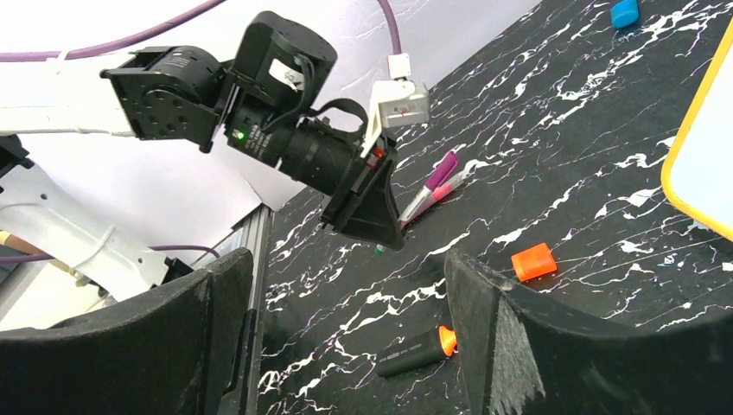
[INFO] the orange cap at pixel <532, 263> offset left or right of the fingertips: Right 148 millimetres
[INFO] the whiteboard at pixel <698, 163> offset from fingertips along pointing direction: 95 millimetres
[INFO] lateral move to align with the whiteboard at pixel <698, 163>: Right 227 millimetres
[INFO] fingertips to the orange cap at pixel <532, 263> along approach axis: 84 millimetres
